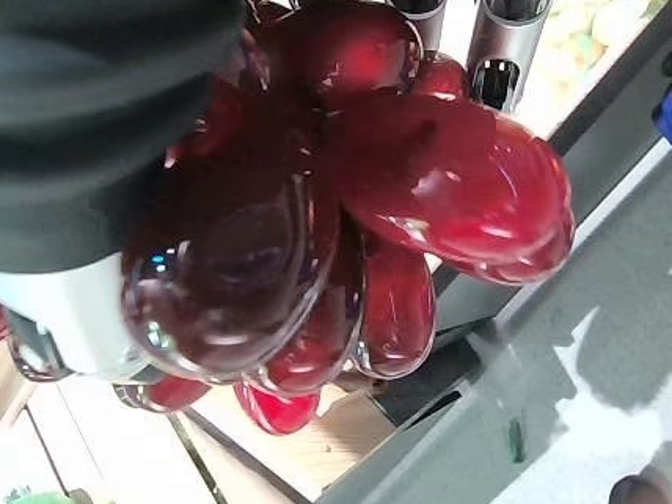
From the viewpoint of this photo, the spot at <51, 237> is 6 centimeters away.
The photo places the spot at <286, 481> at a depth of 39 centimeters.
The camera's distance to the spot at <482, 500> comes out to 72 centimeters.
